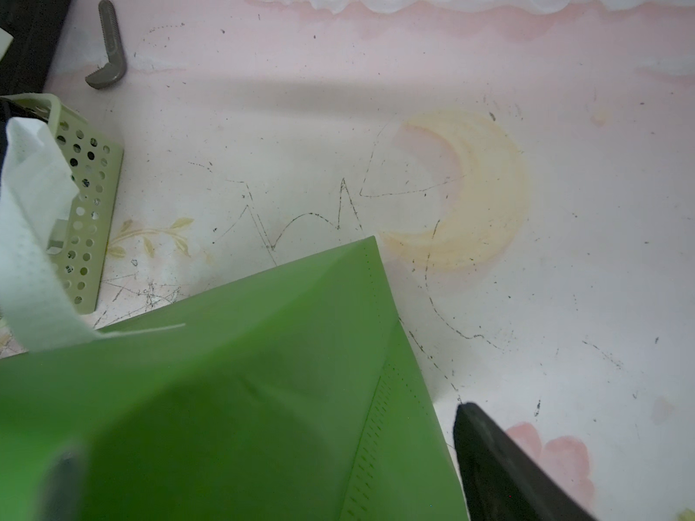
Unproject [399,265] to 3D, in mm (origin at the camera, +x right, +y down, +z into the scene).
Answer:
(50, 4, 281)

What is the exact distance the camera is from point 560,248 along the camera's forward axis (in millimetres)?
260

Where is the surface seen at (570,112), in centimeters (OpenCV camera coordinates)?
(20.9, -12.9, 27.3)

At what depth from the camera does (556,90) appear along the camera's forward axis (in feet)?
0.913

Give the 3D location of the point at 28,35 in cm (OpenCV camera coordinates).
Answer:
(-41.3, -27.1, 36.6)

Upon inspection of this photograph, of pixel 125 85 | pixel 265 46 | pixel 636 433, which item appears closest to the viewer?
pixel 636 433

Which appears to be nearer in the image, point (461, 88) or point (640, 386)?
point (640, 386)

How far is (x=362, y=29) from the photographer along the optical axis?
32.3cm

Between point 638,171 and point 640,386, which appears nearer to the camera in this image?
point 640,386

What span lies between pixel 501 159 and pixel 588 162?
73 mm

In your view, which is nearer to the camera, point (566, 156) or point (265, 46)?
point (566, 156)

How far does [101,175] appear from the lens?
0.330 metres

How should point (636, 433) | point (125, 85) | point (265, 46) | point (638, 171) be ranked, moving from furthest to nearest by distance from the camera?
point (125, 85), point (265, 46), point (638, 171), point (636, 433)

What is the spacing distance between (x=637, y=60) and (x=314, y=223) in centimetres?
33.3

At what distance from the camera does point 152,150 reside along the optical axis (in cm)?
35.0

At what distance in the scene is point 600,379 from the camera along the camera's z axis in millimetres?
242

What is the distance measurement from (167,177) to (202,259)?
0.354 feet

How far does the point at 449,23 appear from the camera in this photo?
0.306 meters

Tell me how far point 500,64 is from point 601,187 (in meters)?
0.146

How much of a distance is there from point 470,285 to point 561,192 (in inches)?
4.46

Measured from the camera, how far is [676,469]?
8.90 inches

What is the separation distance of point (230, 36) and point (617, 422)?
0.534 metres

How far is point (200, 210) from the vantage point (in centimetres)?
32.7
